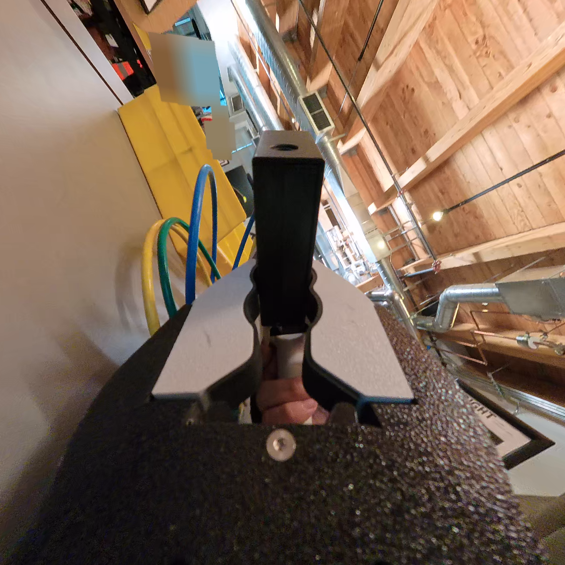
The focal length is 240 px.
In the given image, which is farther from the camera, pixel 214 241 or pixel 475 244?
pixel 475 244

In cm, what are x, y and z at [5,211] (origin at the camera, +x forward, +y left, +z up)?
(10.0, 11.7, 3.0)

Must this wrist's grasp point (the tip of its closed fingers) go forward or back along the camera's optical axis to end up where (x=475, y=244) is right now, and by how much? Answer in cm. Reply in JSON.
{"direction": "forward", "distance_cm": 290.7}

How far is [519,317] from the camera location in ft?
9.38

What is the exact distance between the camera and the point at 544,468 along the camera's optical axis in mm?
2165

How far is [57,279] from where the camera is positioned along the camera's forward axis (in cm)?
10.9

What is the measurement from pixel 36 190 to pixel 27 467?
0.417ft

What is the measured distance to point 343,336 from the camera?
0.260 feet

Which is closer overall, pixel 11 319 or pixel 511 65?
pixel 11 319

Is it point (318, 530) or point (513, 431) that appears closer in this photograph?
point (318, 530)

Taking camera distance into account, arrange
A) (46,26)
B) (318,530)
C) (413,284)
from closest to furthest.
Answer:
1. (318,530)
2. (46,26)
3. (413,284)

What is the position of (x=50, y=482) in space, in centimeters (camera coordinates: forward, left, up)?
(7.2, 7.0, -6.0)

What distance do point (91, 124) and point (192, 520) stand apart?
333mm

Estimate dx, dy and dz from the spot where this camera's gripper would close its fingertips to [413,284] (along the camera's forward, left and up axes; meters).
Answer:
(3.897, -2.225, -0.048)

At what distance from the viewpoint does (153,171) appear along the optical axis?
33.6 cm

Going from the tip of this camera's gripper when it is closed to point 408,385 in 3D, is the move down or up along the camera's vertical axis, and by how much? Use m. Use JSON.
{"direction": "down", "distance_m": 0.039}

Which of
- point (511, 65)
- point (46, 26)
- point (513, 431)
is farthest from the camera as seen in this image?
point (511, 65)

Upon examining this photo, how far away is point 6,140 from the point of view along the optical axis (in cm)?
12.0

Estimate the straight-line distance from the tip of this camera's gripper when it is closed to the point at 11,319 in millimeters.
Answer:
114

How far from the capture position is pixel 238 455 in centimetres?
4.7

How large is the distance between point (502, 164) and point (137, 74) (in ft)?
10.73

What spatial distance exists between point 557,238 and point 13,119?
2.98 meters

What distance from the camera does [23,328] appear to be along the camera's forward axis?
85 millimetres

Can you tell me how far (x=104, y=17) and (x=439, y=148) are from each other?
286.8cm

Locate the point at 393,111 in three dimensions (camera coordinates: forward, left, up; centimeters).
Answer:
(325.4, -152.1, 235.3)

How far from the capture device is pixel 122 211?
0.21 meters
